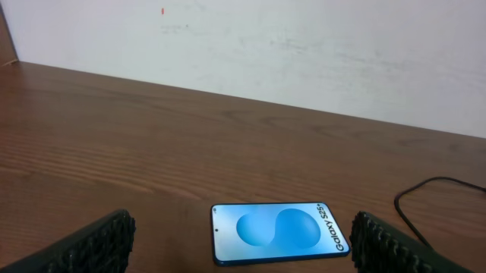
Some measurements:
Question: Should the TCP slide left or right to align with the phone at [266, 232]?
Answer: Right.

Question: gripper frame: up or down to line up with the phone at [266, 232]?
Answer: Down.

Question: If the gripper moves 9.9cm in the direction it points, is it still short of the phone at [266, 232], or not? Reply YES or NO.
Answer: YES.

